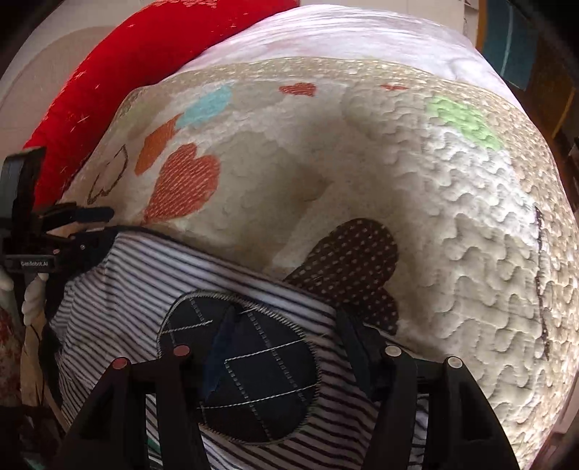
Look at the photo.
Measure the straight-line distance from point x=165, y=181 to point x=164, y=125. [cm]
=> 13.1
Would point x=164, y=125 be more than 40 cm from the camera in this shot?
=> no
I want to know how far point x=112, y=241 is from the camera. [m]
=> 0.157
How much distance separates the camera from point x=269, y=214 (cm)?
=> 13.7
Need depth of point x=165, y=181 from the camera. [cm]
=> 17.8
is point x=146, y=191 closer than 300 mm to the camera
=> yes
